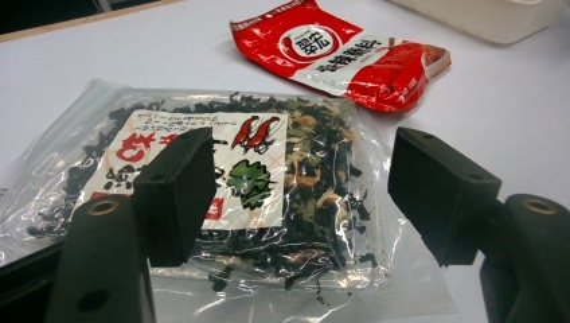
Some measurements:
Prompt: What's the range from the camera to the spot at x=527, y=224?
Options: 2.5 in | 4.8 in | 9.2 in
Response: 2.5 in

Prompt: How much farther from the camera is the spot at x=129, y=37 than the spot at x=496, y=291?
Options: 18.1 in | 11.0 in
Response: 11.0 in

Prompt: Give the depth of the spot at x=206, y=275 relative to the camera.
Options: 3.8 in | 2.6 in | 5.7 in
Response: 5.7 in

Prompt: The spot at x=381, y=69 is further than the spot at x=303, y=229 by how much?
Options: 4.4 in | 2.2 in
Response: 4.4 in

Prompt: Say whether the spot at x=332, y=127 is located less than 7 in from the camera that shot this.
Options: No | Yes
Response: No

Prompt: How long would a straight line from the spot at x=206, y=275 to the spot at x=527, y=224 be?
Options: 19.4 in | 12.4 in | 5.1 in | 7.9 in
Response: 5.1 in

